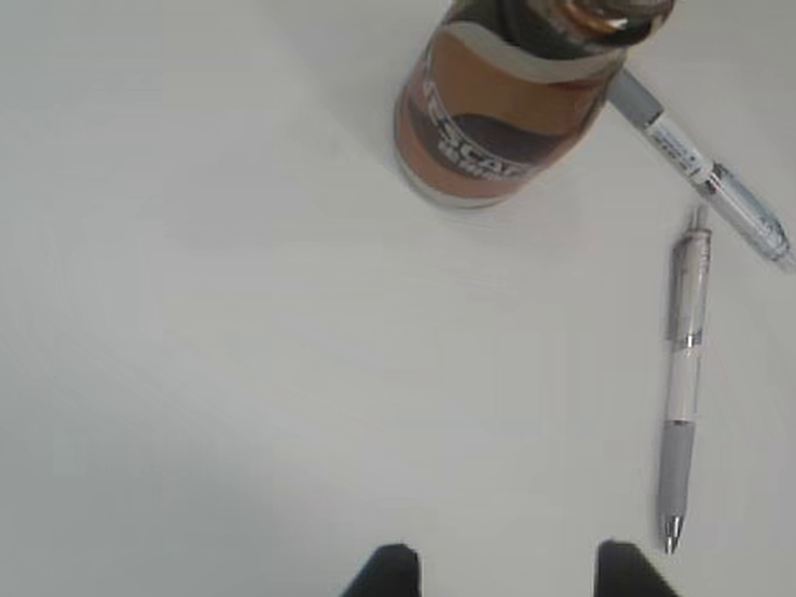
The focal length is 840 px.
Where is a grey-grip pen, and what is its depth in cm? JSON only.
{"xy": [692, 249], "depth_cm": 37.2}
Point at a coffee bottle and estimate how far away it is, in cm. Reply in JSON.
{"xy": [505, 90], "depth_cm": 24.2}
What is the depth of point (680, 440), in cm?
36.4
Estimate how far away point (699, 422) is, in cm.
37.0
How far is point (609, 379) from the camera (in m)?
0.356
